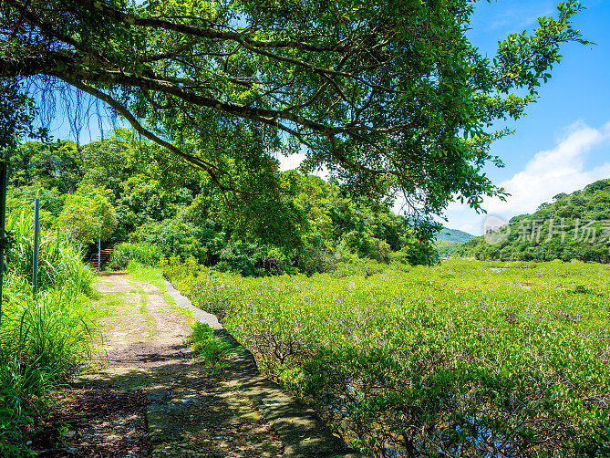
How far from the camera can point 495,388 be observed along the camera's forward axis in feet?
9.42

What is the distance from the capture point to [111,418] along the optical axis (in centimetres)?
337

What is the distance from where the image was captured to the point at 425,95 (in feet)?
11.5

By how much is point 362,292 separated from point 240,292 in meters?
3.15

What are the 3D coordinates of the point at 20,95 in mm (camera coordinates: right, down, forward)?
(-2494, -1175, 3261)

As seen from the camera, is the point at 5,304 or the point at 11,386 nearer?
the point at 11,386

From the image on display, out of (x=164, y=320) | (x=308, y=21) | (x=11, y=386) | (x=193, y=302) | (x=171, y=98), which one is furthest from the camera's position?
(x=193, y=302)

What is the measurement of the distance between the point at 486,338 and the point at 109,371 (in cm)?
482

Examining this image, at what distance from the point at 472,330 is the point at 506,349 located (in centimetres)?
104

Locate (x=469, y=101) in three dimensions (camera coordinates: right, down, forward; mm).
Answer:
(1767, -1369, 3768)

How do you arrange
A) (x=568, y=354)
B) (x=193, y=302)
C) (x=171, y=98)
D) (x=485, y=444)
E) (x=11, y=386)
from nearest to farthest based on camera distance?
(x=485, y=444)
(x=11, y=386)
(x=568, y=354)
(x=171, y=98)
(x=193, y=302)

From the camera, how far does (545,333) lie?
16.8ft

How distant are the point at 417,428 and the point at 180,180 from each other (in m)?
6.24

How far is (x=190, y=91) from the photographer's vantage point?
5.42 meters

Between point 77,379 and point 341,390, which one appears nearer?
point 341,390

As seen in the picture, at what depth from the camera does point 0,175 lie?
3.35 metres

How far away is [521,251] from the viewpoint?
62223 mm

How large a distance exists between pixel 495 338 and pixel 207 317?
551 cm

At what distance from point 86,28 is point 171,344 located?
474 cm

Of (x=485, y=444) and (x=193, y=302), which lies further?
(x=193, y=302)

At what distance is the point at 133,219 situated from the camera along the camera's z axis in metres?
26.0

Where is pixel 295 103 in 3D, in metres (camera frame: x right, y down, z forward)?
(-0.15, -2.12, 6.06)

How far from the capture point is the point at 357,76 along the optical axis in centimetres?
413
